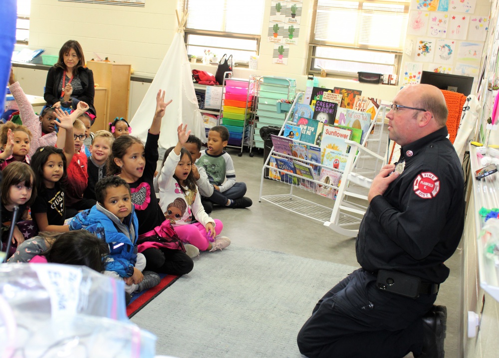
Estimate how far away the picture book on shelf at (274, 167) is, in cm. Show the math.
Edge pixels: (274, 155), (273, 179)
Real size ≈ 23.3 cm
Size in pixels = √((274 - 273)² + (179 - 155)²) = 24 px
Focal length ≈ 480 px
Depth = focal length · real size / size in pixels = 480 · 23.3 / 24 = 466.0 cm
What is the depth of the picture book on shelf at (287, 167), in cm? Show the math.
Edge pixels: (283, 158), (290, 183)
Real size ≈ 25.2 cm
Size in pixels = √((290 - 283)² + (183 - 158)²) = 26 px
Depth = focal length · real size / size in pixels = 480 · 25.2 / 26 = 465.2 cm
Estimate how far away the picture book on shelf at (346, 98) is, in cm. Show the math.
Edge pixels: (333, 90), (361, 94)
Real size ≈ 28.2 cm
Size in pixels = √((361 - 333)² + (94 - 90)²) = 28 px
Depth = focal length · real size / size in pixels = 480 · 28.2 / 28 = 483.4 cm
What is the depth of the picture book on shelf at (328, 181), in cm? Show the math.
Edge pixels: (332, 170), (325, 196)
Real size ≈ 24.5 cm
Size in pixels = √((332 - 325)² + (196 - 170)²) = 27 px
Depth = focal length · real size / size in pixels = 480 · 24.5 / 27 = 435.6 cm
